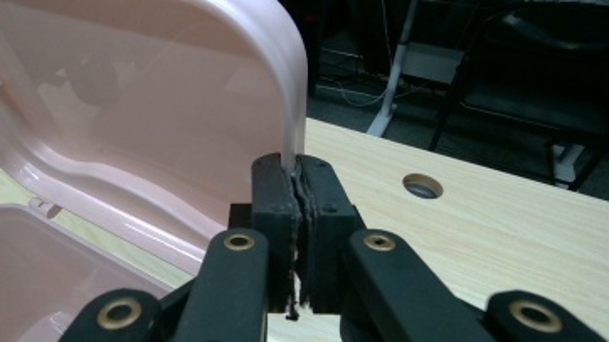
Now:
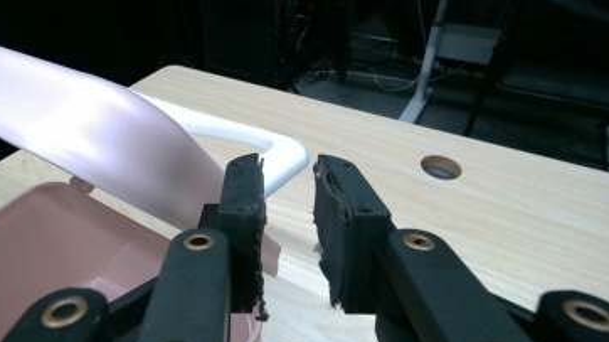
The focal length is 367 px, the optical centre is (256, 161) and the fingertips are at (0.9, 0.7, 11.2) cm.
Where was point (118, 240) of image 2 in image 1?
[82, 269]
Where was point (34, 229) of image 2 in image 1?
out of view
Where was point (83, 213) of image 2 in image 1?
[42, 240]
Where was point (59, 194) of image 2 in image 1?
[15, 219]
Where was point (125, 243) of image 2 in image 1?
[90, 273]
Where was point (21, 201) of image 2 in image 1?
out of view
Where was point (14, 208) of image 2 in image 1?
out of view
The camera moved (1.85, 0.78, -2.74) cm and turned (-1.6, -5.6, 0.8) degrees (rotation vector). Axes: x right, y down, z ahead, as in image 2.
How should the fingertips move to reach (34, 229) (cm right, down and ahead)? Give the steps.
Same point in image 1: out of view, so can't triangulate
Depth ≈ 29.5 cm
Right of the camera ≈ -18.0 cm
Down from the camera ≈ 5.6 cm
Offset = (right, down, depth) - fingertips = (-18.0, 5.6, 29.5) - (0.9, 0.7, 11.2) = (-18.9, 4.9, 18.3) cm
Between the fingers? no
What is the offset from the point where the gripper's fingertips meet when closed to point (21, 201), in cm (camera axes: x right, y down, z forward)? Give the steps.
Same point in image 1: out of view, so can't triangulate
Depth ≈ 27.9 cm
Right of the camera ≈ -18.1 cm
Down from the camera ≈ 3.1 cm
Offset = (right, down, depth) - fingertips = (-18.1, 3.1, 27.9) - (0.9, 0.7, 11.2) = (-19.0, 2.4, 16.7) cm
Between the fingers? no
